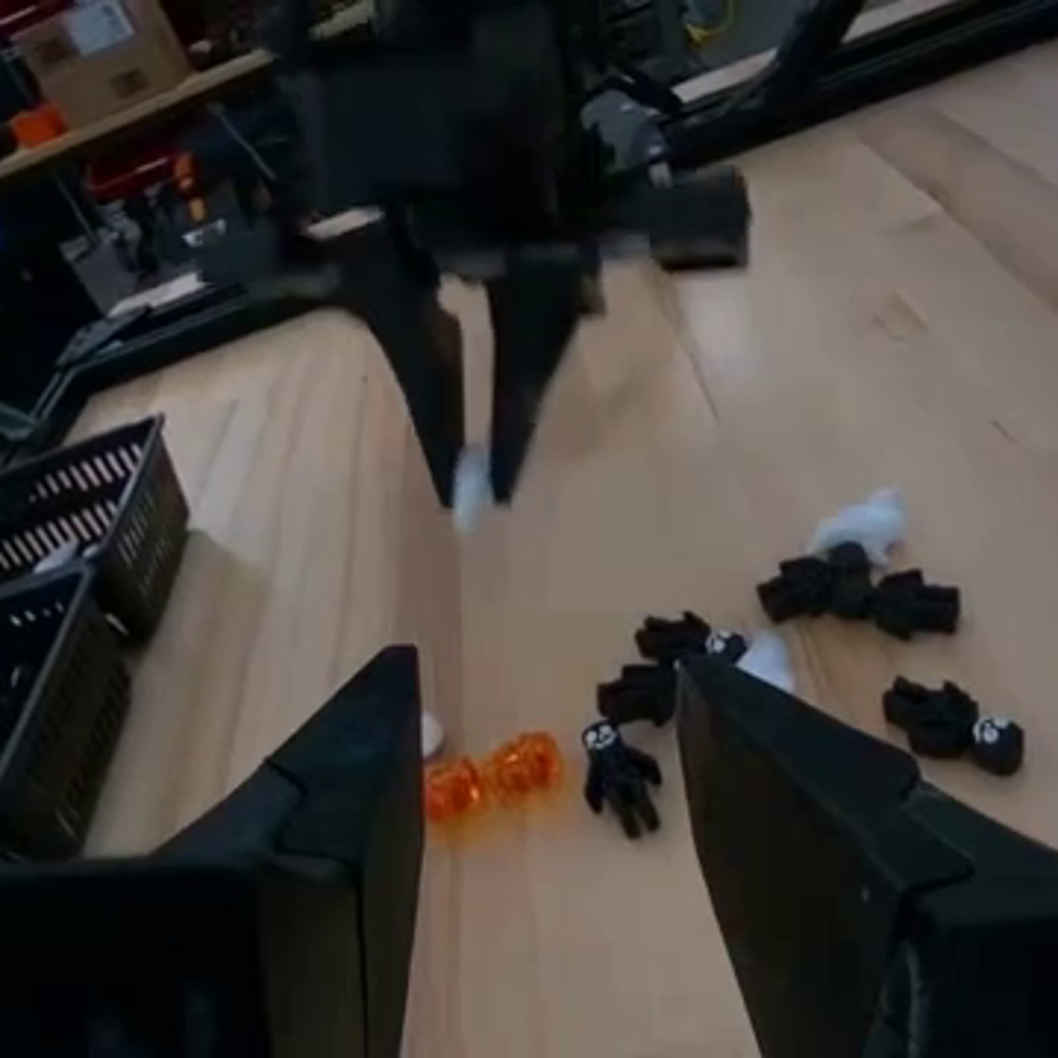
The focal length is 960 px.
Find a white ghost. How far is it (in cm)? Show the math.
Pixel: (871, 524)
Endpoints: (828, 518), (904, 528)
Size in the image = sqrt((904 - 828)**2 + (528 - 518)**2) = 77 px
Real size ~ 2.3 cm
Distance = focal length * real size / size in the image = 960 * 2.3 / 77 = 28.7 cm
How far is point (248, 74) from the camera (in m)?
2.37
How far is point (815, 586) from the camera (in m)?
0.28
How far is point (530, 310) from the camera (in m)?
0.30
